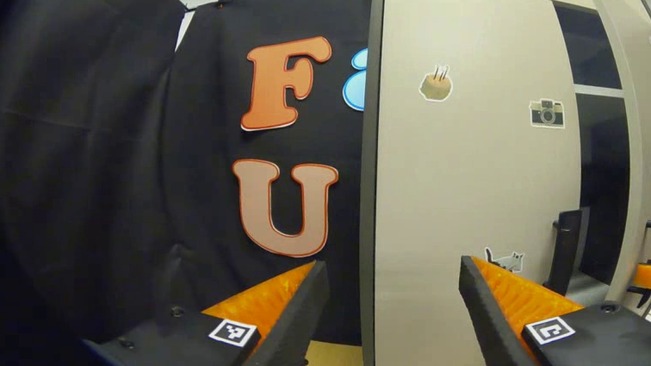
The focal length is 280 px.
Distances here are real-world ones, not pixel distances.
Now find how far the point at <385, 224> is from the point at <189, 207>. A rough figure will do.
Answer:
I get 65 centimeters.
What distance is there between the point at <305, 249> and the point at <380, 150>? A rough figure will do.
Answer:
Straight line: 52 centimeters.
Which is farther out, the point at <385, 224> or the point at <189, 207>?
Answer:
I think the point at <189, 207>.
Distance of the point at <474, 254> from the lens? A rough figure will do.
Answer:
The camera is 27 centimeters from the point at <474, 254>.
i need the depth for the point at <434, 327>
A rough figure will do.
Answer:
29 centimeters or so.
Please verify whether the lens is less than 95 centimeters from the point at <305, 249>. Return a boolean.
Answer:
true
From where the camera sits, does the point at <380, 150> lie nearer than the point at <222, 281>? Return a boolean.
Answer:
true
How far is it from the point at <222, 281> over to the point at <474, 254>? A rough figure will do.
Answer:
~77 centimeters
